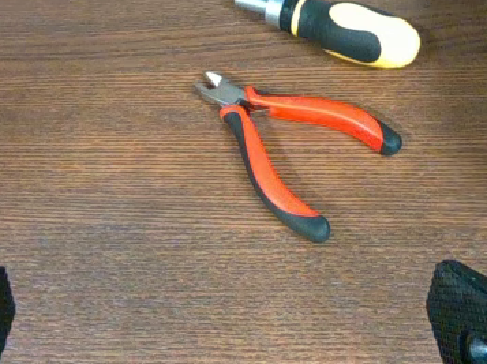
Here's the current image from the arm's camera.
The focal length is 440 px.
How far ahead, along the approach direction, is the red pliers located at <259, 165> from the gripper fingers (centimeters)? 11.0
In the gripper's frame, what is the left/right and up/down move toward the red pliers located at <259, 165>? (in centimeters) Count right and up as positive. 1.8, -3.5
